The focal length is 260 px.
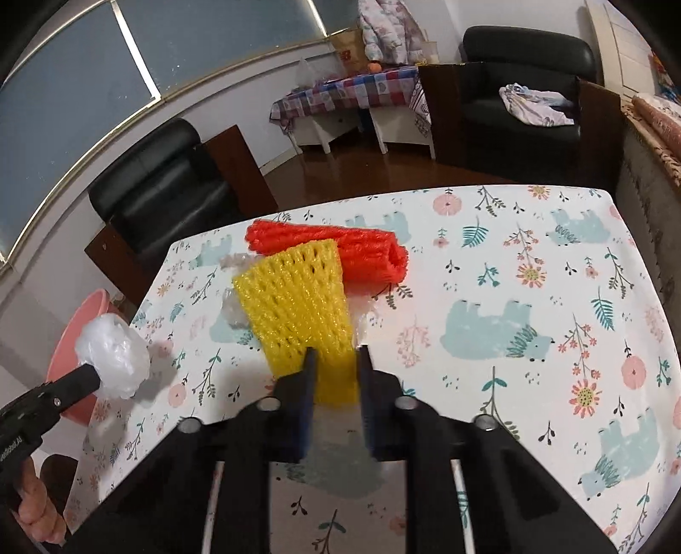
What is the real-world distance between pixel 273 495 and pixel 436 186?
1.24m

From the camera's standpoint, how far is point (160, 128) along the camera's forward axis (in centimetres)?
114.0

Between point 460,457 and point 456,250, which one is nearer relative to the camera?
point 460,457

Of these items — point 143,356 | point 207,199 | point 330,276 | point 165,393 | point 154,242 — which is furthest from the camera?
point 207,199

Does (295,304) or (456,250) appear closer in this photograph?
(295,304)

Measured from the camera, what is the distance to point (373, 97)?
114.3 cm

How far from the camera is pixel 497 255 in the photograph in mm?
149

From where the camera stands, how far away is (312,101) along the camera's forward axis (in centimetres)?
142.4

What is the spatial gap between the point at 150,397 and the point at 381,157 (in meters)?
1.64

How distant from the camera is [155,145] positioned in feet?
3.69

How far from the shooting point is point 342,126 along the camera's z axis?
1.78 meters

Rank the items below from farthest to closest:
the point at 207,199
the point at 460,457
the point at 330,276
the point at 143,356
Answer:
the point at 207,199
the point at 143,356
the point at 330,276
the point at 460,457

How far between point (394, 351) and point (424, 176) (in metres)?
1.25

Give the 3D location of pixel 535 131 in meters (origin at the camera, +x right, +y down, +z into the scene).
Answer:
(0.739, -0.588, 0.644)

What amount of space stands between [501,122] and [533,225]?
0.99 metres

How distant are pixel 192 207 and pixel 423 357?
1.20m

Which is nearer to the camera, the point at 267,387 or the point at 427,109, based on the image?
the point at 267,387

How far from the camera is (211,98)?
1.33m

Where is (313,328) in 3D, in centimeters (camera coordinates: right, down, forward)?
(-1.1, 1.8, 11.5)

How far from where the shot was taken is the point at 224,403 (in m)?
0.15

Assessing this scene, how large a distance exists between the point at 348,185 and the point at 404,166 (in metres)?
0.33

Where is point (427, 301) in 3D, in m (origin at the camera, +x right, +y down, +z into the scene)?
(0.052, 0.008, 0.148)

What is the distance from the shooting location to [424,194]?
20.3cm
